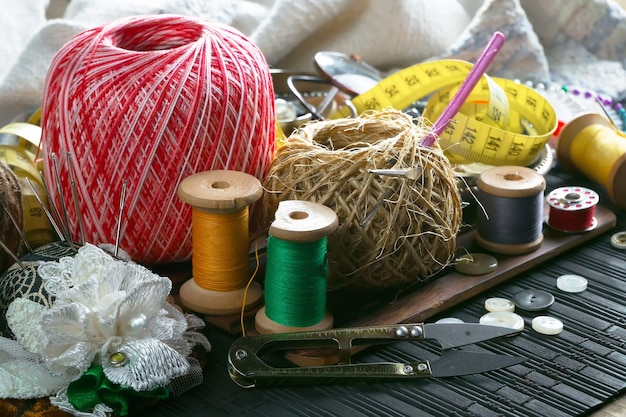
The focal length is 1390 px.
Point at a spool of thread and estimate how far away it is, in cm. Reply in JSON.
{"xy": [153, 123], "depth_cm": 51.8}
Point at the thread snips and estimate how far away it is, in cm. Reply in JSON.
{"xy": [352, 337], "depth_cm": 49.2}
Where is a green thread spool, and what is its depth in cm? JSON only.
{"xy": [297, 269], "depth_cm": 49.1}
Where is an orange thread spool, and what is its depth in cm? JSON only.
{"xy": [220, 241], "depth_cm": 51.1}
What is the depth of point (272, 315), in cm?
50.3
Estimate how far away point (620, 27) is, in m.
0.741
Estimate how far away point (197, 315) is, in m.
0.521
